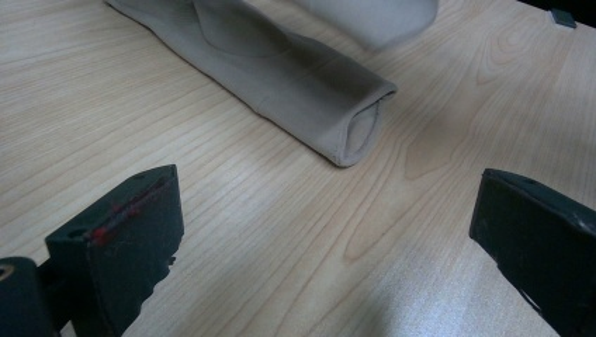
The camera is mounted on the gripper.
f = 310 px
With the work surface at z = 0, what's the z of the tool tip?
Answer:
about 1.0 inches
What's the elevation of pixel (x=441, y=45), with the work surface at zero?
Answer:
about 0.0 inches
